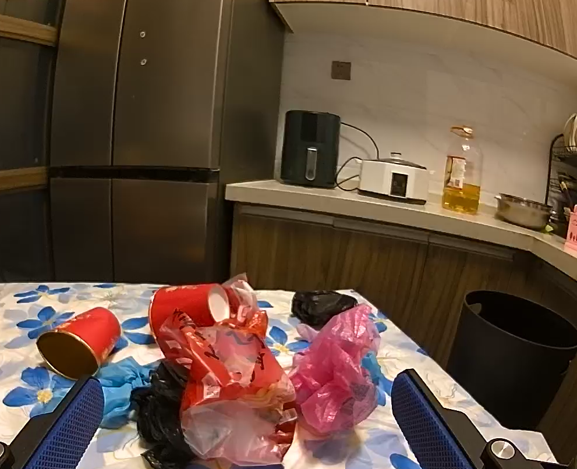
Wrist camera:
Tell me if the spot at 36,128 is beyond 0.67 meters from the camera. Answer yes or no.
Yes.
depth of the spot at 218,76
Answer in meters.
0.934 meters.
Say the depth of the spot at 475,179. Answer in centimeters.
125.3 centimeters.
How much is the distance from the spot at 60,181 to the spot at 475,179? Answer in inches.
61.9 inches.
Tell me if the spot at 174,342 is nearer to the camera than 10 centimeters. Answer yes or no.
No.
